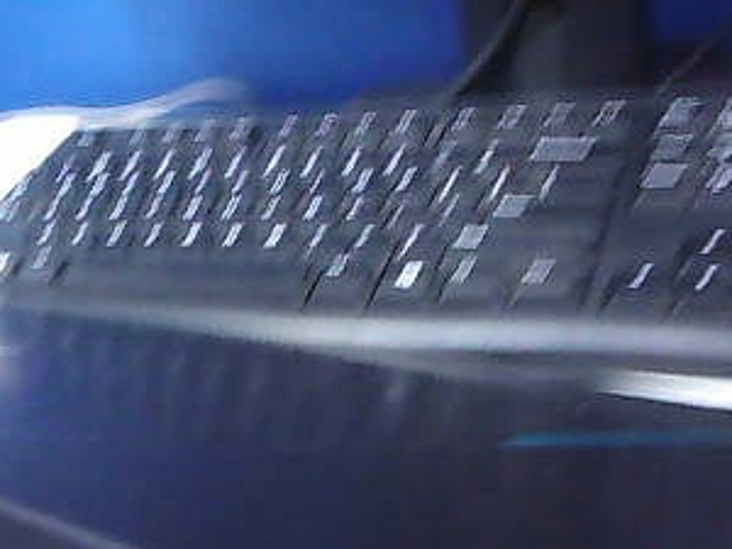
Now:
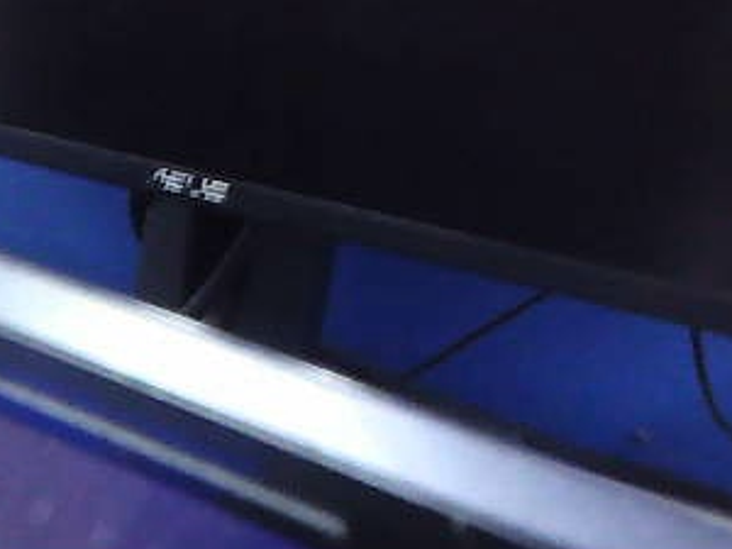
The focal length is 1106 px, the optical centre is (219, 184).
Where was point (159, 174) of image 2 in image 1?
out of view
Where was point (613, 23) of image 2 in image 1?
out of view
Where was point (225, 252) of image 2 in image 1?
out of view
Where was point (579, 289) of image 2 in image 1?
out of view
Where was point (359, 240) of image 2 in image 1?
out of view
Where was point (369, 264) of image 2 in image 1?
out of view
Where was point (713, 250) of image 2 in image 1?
out of view
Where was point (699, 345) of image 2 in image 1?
out of view
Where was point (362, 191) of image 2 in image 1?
out of view
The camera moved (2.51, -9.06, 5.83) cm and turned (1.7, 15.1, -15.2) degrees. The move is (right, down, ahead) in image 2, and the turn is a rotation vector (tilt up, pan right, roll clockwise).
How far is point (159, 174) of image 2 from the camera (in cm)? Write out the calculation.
Match in image 1: out of view, so can't triangulate
Estimated depth ≈ 37.3 cm
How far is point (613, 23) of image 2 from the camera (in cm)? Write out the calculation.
Match in image 1: out of view, so can't triangulate
Estimated depth ≈ 30.6 cm
